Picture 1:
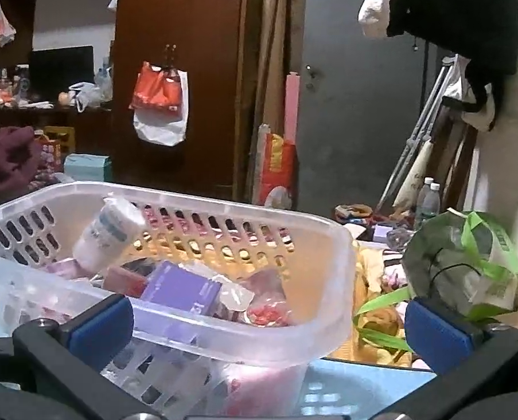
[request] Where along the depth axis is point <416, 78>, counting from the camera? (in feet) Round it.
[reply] 8
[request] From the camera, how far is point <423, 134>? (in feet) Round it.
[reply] 6
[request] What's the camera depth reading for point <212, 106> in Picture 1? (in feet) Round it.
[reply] 8
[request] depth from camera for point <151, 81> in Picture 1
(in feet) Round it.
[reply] 7
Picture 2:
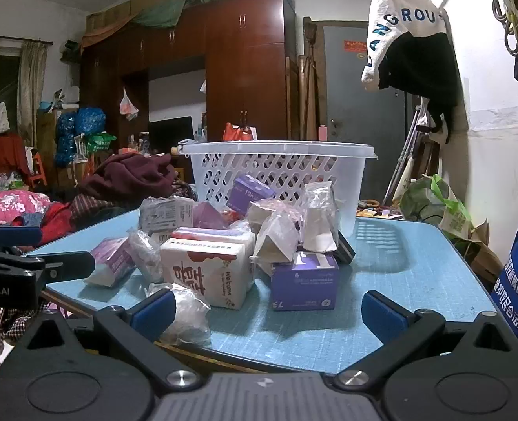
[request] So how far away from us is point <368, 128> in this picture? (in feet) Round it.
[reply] 8
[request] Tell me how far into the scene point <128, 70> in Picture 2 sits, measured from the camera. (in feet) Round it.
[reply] 9
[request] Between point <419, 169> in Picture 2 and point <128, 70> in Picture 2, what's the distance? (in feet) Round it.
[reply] 10
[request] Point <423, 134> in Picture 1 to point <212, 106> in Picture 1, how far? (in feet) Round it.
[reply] 4
